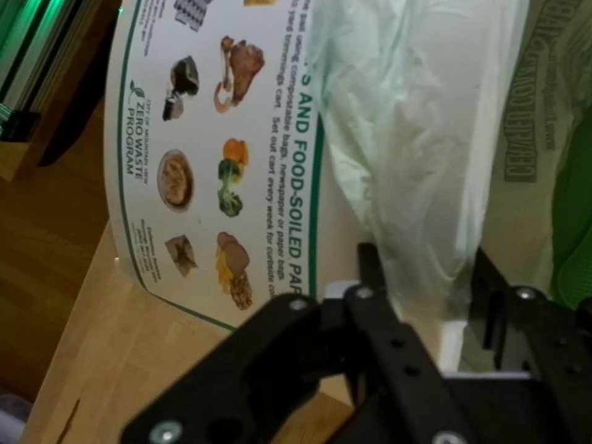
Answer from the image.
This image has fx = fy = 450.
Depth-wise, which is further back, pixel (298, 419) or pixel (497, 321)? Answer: Pixel (298, 419).
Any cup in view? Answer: No.
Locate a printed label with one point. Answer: (226, 153)
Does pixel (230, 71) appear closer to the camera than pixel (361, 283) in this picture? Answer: No.
